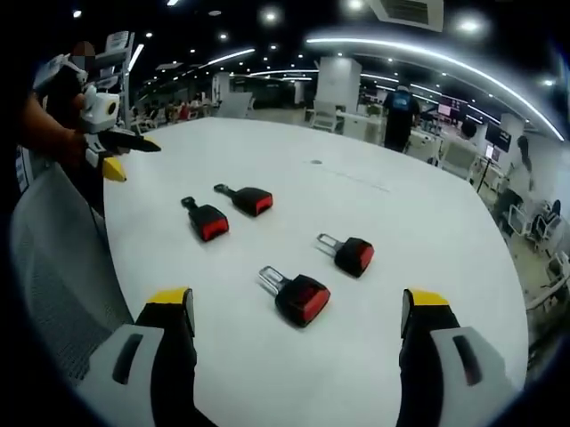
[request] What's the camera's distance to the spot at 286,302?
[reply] roughly 0.19 metres
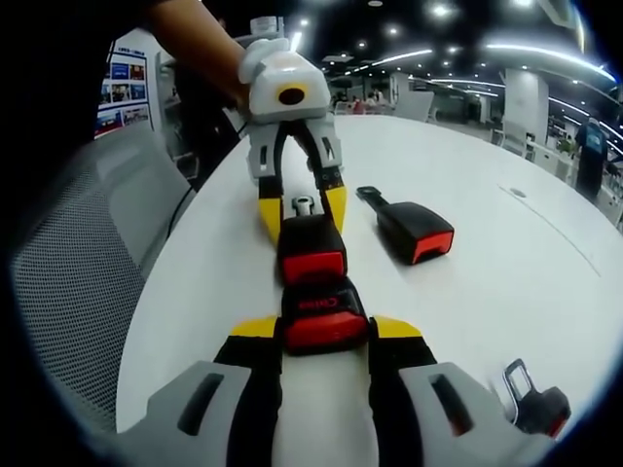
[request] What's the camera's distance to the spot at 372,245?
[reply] roughly 0.20 metres
